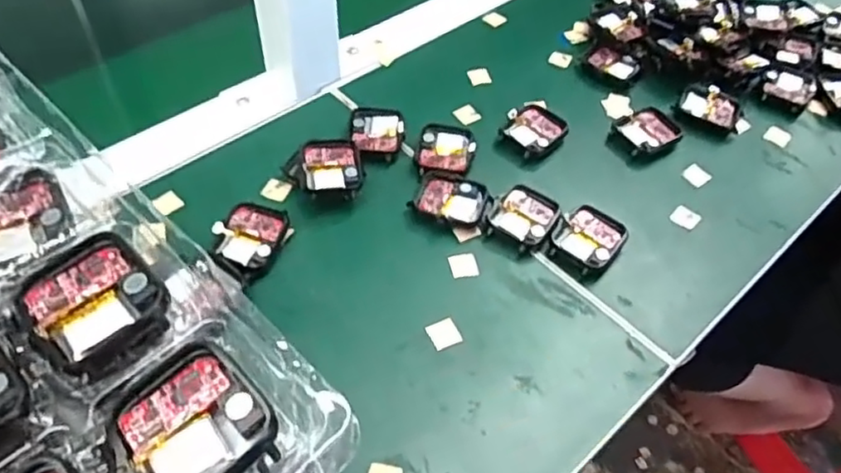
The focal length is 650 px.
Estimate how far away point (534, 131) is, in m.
0.449
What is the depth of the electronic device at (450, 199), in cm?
40.9
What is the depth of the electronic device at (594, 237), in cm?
39.9
